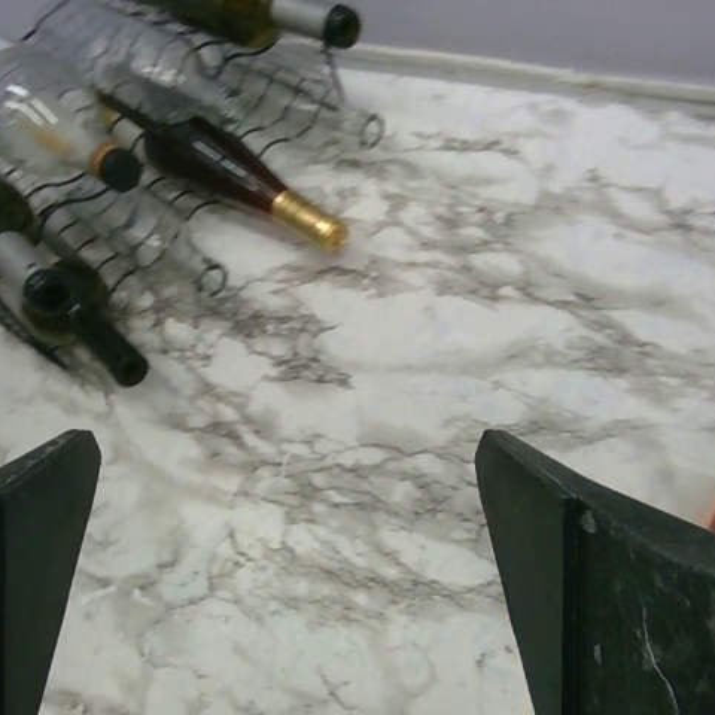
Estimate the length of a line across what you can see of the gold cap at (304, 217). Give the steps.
Actual size ≈ 6.9 cm
Opposite edges: (274, 199), (344, 242)
Apparent size = √((344 − 274)² + (242 − 199)²) = 82 px
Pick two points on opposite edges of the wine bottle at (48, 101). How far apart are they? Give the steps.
Actual size ≈ 8.2 cm
Opposite edges: (2, 154), (74, 73)
Apparent size = √((74 − 2)² + (154 − 73)²) = 108 px
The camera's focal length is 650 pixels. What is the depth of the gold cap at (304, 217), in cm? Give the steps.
Distance from the camera = focal length × actual size ÷ apparent size = 650 × 6.9 ÷ 82 = 54.7 cm
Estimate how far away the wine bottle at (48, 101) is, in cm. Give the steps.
Distance from the camera = focal length × actual size ÷ apparent size = 650 × 8.2 ÷ 108 = 49.4 cm
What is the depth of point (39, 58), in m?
0.489
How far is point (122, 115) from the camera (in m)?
0.522
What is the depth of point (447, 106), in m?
0.601
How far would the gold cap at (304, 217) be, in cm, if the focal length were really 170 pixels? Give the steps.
Distance from the camera = focal length × actual size ÷ apparent size = 170 × 6.9 ÷ 82 = 14.3 cm
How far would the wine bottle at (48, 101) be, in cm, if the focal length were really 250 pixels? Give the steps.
Distance from the camera = focal length × actual size ÷ apparent size = 250 × 8.2 ÷ 108 = 19.0 cm
